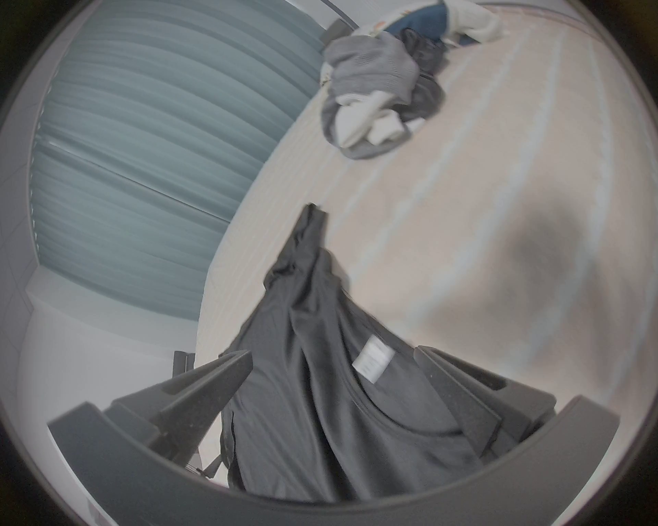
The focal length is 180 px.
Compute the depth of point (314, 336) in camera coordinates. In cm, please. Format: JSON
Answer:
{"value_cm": 18.0}
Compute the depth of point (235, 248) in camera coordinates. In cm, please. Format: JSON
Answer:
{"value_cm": 67.4}
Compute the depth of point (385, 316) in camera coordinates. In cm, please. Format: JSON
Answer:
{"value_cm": 14.4}
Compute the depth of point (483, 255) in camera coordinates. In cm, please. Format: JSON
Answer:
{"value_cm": 10.2}
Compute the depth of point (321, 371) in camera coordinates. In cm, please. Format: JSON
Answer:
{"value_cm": 16.5}
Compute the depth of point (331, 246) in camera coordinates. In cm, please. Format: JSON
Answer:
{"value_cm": 22.5}
